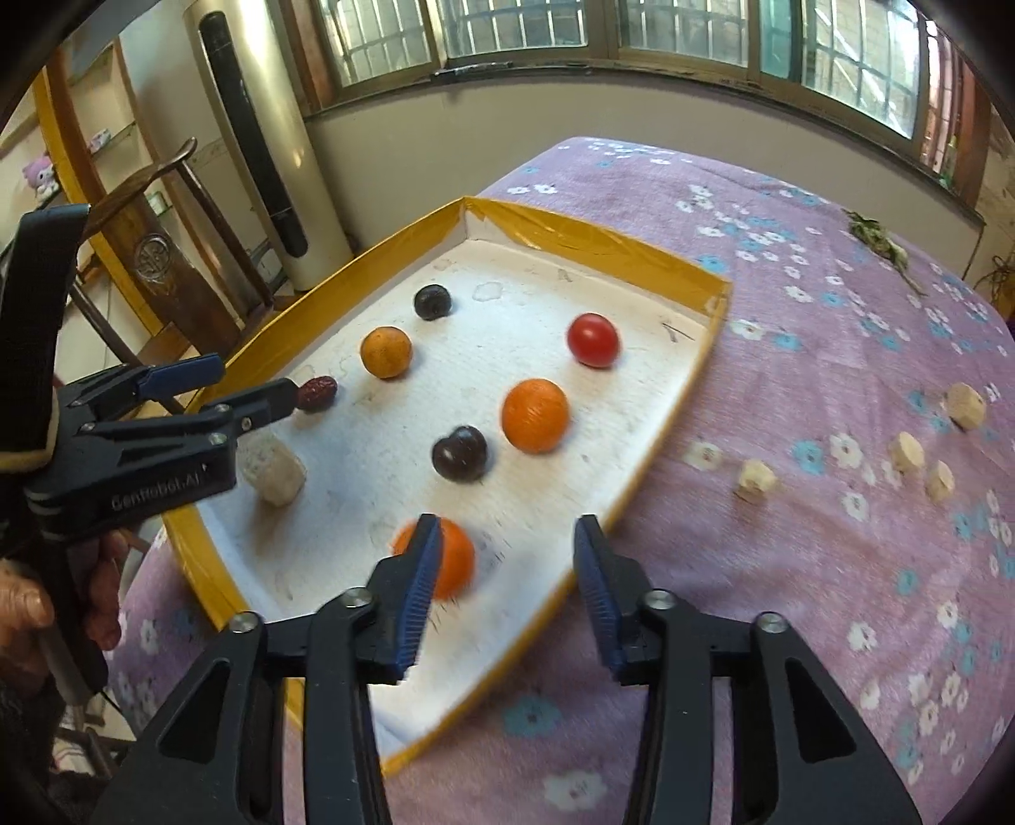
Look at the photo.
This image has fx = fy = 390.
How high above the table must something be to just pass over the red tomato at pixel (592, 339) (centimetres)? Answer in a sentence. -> Its top is 3 cm up.
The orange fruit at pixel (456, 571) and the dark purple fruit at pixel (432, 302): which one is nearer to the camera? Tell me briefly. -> Looks like the orange fruit.
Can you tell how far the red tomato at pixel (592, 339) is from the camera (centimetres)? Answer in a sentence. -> It's roughly 21 cm from the lens.
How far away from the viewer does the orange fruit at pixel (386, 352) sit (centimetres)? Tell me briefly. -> Maybe 22 cm.
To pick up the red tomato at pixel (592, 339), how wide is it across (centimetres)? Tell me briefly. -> Maybe 3 cm.
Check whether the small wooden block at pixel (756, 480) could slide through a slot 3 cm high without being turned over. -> Yes.
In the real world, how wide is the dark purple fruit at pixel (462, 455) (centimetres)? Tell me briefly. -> Approximately 3 cm.
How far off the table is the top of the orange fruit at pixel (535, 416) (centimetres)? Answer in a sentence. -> Its top is 3 cm up.
